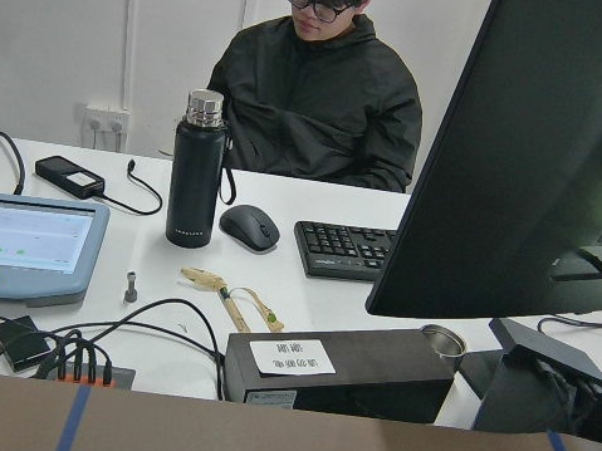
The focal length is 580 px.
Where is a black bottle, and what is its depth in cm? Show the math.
Pixel: (200, 142)
Endpoints: (189, 246), (206, 91)
Span in pixels = sqrt((206 - 189)**2 + (246 - 91)**2) = 156 px
Actual span ~ 22.7 cm
Distance = focal length * actual span / span in pixels = 580 * 22.7 / 156 = 84.4 cm
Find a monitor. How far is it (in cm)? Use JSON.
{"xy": [524, 187], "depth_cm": 49.6}
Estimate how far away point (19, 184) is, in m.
0.920
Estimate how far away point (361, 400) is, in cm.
58.8
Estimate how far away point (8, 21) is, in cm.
213.3
